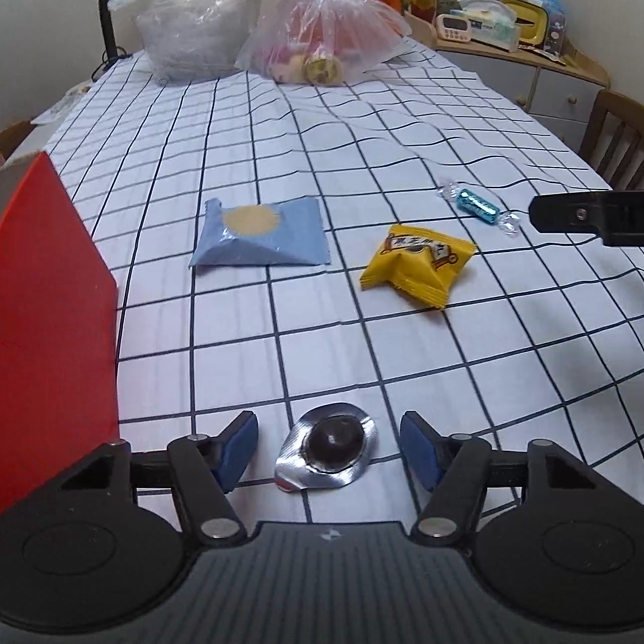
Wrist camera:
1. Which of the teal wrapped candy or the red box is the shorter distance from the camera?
The nearer one is the red box.
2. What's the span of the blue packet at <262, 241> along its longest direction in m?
It measures roughly 0.082 m.
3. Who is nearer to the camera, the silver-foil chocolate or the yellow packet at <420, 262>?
The silver-foil chocolate.
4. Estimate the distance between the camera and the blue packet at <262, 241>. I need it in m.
Maybe 0.218 m.
